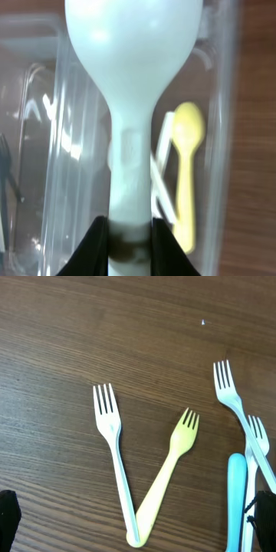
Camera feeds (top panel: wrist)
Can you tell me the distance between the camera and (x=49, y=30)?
22.3 centimetres

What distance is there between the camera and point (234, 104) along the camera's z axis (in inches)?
10.41

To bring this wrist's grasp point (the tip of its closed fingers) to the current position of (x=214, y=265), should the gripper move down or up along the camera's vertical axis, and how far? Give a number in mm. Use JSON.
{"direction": "down", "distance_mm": 100}

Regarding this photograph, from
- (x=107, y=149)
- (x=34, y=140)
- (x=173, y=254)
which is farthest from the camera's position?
(x=34, y=140)

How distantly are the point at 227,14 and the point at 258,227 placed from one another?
0.225 metres

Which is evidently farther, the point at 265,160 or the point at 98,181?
the point at 98,181

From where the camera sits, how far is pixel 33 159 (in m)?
0.330

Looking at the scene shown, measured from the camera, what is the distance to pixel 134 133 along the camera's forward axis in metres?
0.090

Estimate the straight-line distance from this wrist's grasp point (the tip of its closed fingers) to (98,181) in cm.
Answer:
21.3

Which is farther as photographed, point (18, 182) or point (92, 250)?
point (18, 182)

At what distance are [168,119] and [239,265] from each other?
167 millimetres

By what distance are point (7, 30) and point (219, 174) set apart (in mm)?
256

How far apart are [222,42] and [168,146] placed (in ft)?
0.412

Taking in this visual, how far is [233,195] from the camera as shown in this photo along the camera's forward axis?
26.2 cm

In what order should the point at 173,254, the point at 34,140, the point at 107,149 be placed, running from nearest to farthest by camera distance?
the point at 173,254 → the point at 107,149 → the point at 34,140

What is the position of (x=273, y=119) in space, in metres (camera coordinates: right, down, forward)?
(0.136, -0.018, 0.254)

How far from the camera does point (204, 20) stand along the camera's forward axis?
274mm

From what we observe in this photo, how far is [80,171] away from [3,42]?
166 mm

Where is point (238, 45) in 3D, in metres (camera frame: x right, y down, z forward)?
(0.106, -0.098, 0.265)

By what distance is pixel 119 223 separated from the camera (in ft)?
0.285

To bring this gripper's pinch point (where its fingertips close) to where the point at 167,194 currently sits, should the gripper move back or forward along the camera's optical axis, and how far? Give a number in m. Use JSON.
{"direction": "forward", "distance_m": 0.177}

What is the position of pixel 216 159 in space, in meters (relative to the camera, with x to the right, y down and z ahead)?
(0.083, 0.023, 0.268)

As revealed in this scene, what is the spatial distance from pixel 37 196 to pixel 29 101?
5.12 inches

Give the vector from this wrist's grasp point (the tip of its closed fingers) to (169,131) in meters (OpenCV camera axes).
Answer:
(0.038, -0.042, 0.179)

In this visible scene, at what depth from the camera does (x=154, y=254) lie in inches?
2.61

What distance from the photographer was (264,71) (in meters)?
0.257
